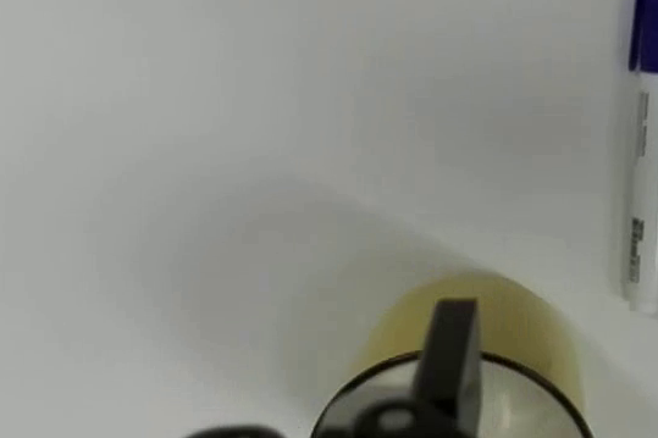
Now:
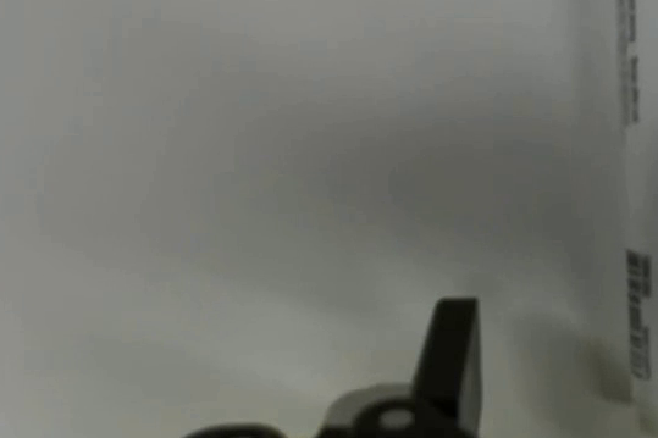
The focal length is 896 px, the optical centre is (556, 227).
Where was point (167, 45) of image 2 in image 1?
[414, 96]
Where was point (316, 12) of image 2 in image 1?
[490, 88]
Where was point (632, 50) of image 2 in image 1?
[644, 123]
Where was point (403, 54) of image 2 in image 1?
[530, 112]
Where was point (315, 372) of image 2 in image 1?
[462, 269]
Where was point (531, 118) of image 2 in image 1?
[590, 149]
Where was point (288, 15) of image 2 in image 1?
[476, 87]
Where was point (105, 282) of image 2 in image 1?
[361, 212]
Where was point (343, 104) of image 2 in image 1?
[497, 133]
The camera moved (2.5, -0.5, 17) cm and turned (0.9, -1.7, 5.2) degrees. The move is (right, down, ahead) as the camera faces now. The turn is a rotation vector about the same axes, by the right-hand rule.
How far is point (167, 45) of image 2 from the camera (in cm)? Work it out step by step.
In image 1: (414, 96)
Lens distortion: small
With the camera's turn undone = (414, 96) rotated by (-0.9, 1.7, -5.2) degrees = (431, 123)
Disparity in x = 431 - 167 = 264 px
Pixels from centre = 431 - 556 = -125 px
Depth = (focal length * move right - pixels from centre * move ahead) / disparity = (896 * 2.5 - (-125) * 17) / 264 = (2240 - (-2125)) / 264 = 4365 / 264 = 16.5 cm
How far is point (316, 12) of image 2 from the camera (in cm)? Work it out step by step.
In image 1: (490, 88)
Lens distortion: small
With the camera's turn undone = (490, 88) rotated by (-0.9, 1.7, -5.2) degrees = (505, 108)
Disparity in x = 505 - 316 = 189 px
Pixels from centre = 505 - 556 = -51 px
Depth = (focal length * move right - pixels from centre * move ahead) / disparity = (896 * 2.5 - (-51) * 17) / 189 = (2240 - (-867)) / 189 = 3107 / 189 = 16.4 cm
